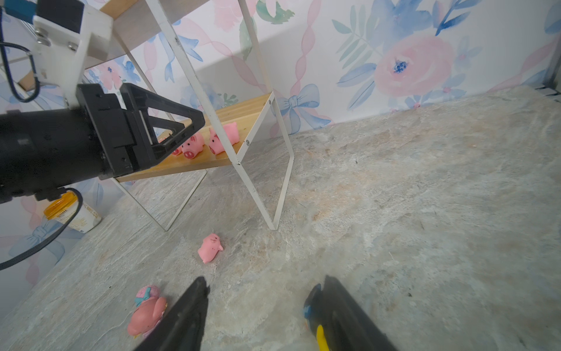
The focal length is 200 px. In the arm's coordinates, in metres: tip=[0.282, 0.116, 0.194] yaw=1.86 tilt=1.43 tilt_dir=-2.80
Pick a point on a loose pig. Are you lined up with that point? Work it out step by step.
Loose pig: pixel (210, 247)
Where the gripper would land if it went straight down: below the image
Offset right in the image ~ -0.172 m
Offset up in the image ~ 0.167 m
Image right, in the arm's axes = (cos(yaw), sin(yaw)) = (cos(1.86), sin(1.86)) = (-0.285, 0.958)
Image up, in the arm's axes = (-sin(yaw), cos(yaw)) = (-0.958, -0.285)
Move = offset right * image right + offset up * image up = -0.172 * (-0.285, 0.958) + 0.167 * (-0.958, -0.285) = (-0.111, -0.212) m
Target = tip + move = (0.282, 0.116) + (-0.111, -0.212) = (0.171, -0.096) m
Distance to move = sqrt((-0.111)**2 + (-0.212)**2) = 0.239 m
Lined up (within 0.02 m)? 0.239 >= 0.02, so no
